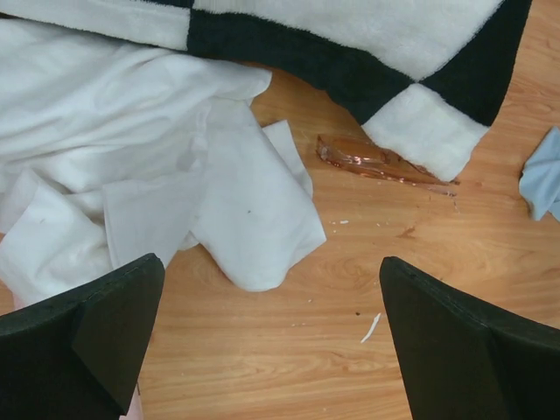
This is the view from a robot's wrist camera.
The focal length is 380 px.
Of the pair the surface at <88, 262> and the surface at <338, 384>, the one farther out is the surface at <338, 384>.
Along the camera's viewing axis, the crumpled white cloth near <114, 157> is 0.237 m out.
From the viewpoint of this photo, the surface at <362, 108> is 0.269 m away.
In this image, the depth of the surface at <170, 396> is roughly 0.293 m.
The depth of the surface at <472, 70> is 0.232 m.
